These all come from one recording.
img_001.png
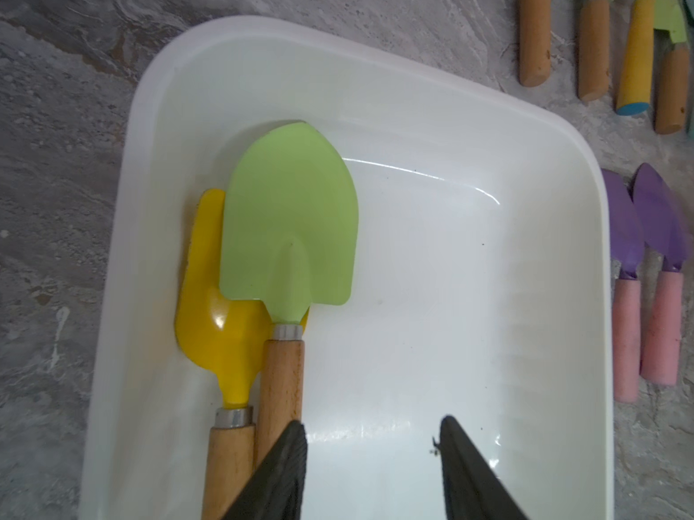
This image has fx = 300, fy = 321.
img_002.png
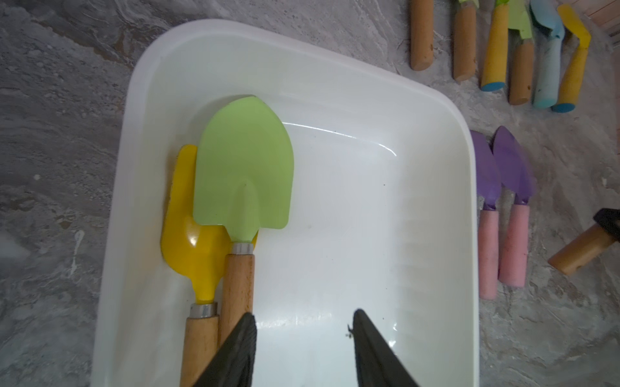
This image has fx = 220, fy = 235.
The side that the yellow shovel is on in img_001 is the left.
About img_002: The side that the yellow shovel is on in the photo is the left.
